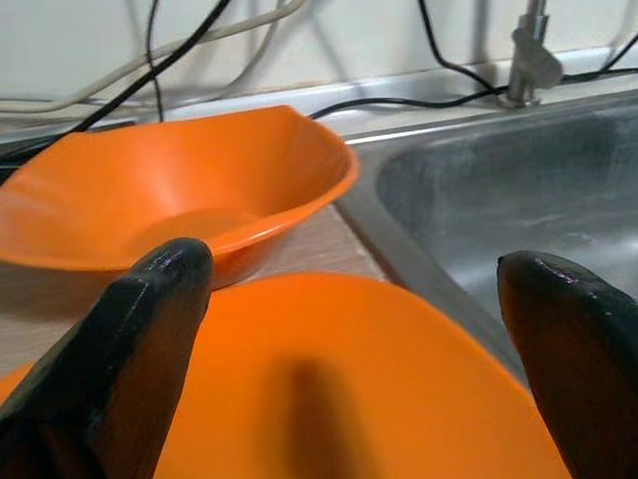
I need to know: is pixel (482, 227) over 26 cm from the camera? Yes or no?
Yes
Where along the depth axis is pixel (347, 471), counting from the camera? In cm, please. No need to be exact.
15
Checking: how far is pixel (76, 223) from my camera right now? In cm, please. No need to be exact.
27
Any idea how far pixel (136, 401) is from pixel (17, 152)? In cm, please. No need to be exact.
39
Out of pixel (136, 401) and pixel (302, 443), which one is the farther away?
pixel (302, 443)
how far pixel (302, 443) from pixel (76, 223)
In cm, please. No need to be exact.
19
